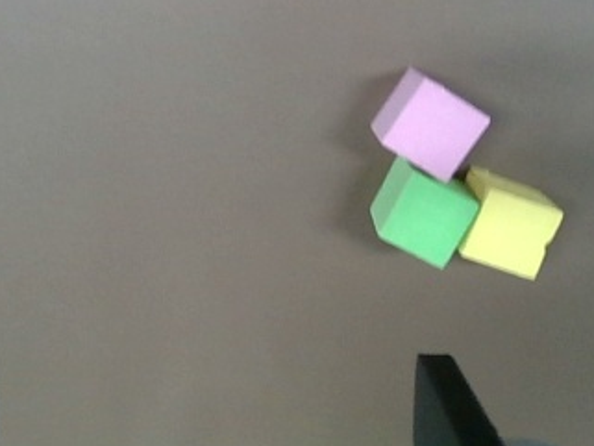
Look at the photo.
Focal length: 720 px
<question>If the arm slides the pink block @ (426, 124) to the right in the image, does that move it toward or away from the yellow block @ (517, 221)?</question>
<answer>toward</answer>
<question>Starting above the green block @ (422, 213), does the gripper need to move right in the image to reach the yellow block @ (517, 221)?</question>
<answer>yes</answer>
